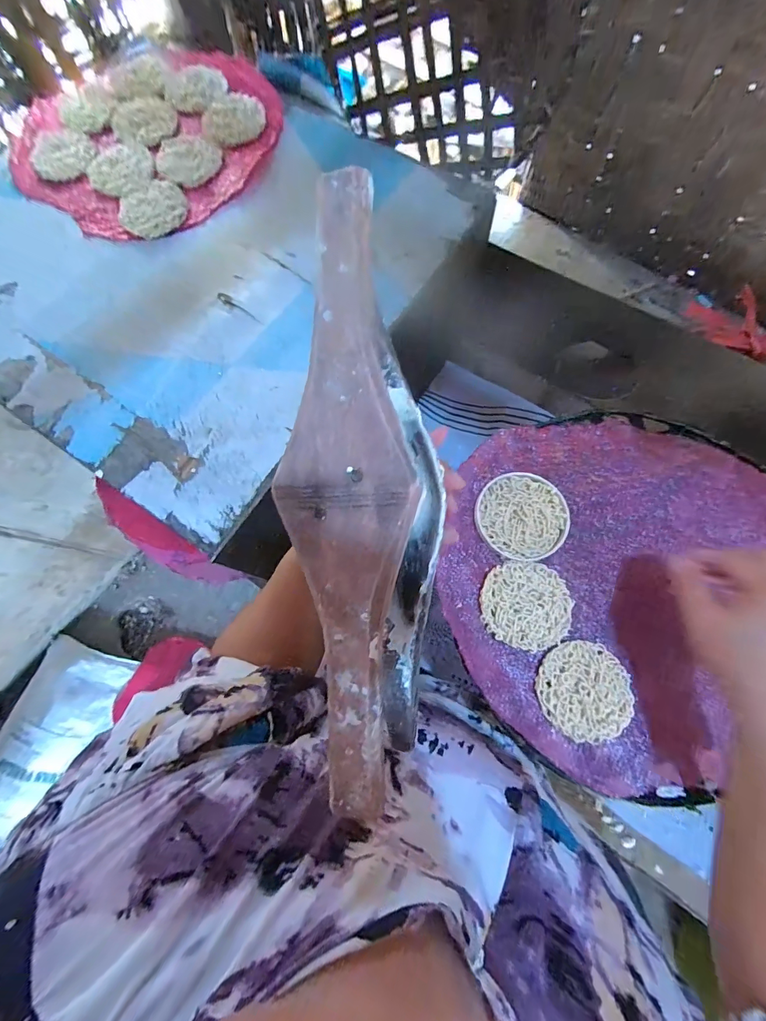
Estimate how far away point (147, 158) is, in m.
0.50
